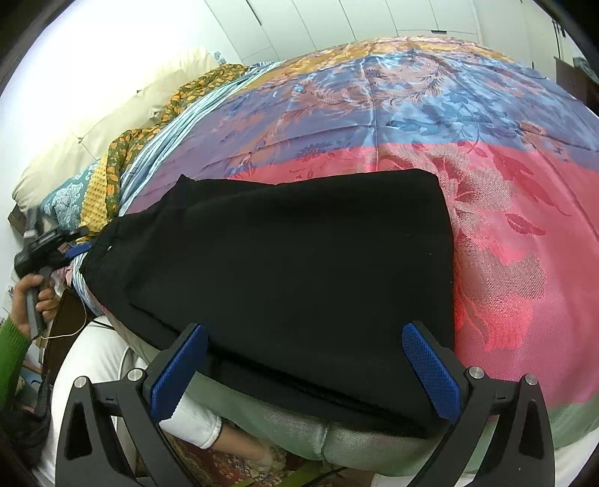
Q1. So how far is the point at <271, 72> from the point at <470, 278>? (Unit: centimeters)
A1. ~128.8 cm.

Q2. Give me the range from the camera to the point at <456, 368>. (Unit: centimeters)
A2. ~6.1 cm.

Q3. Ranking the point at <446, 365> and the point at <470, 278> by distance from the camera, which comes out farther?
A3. The point at <470, 278>.

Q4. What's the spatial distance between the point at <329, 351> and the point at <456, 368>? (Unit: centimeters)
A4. ~6.4 cm.

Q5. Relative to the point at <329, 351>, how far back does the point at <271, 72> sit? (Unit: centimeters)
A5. ~80.4 cm.

